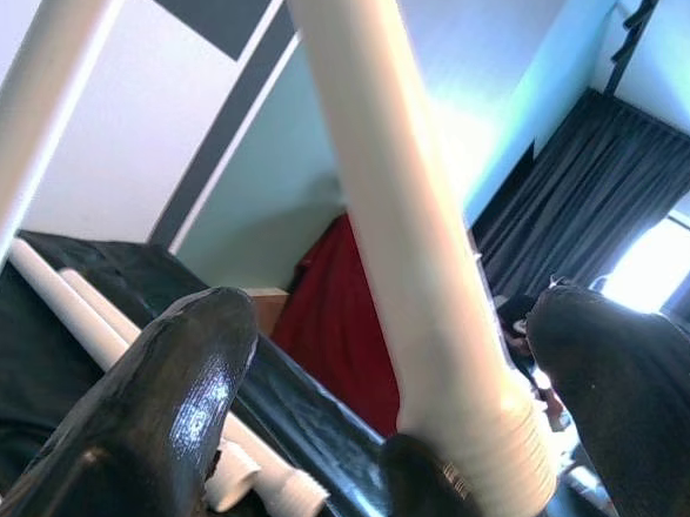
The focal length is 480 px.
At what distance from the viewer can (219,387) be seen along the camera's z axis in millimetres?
78

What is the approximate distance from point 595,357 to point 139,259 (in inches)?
31.49

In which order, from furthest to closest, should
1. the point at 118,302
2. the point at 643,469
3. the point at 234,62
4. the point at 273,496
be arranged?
the point at 234,62 → the point at 118,302 → the point at 273,496 → the point at 643,469

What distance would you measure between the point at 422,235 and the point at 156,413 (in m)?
0.055

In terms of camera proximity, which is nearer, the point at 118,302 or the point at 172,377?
the point at 172,377

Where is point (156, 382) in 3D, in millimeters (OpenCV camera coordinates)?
(-26, 17, 66)

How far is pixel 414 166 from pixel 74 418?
0.229 ft

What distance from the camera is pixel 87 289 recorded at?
1.882 feet

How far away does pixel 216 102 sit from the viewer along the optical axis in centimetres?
86.6

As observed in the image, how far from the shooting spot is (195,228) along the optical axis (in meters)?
1.026

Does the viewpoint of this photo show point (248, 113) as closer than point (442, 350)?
No

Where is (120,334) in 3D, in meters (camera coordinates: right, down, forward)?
(-0.244, 0.083, 0.524)

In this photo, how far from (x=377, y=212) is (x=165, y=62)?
2.522 ft

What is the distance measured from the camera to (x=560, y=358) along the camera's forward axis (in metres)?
0.088

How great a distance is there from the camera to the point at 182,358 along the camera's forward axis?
7.1 cm

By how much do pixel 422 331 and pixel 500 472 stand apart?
28 mm

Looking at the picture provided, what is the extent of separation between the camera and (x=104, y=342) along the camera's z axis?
502 mm

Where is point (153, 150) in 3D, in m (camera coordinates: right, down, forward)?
(-0.330, -0.185, 0.834)

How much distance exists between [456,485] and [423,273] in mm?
37

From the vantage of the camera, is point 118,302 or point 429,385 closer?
point 429,385

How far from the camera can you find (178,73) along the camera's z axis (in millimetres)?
775

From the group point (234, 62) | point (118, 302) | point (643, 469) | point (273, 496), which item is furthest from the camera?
point (234, 62)

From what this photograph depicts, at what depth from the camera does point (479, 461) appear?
81 mm
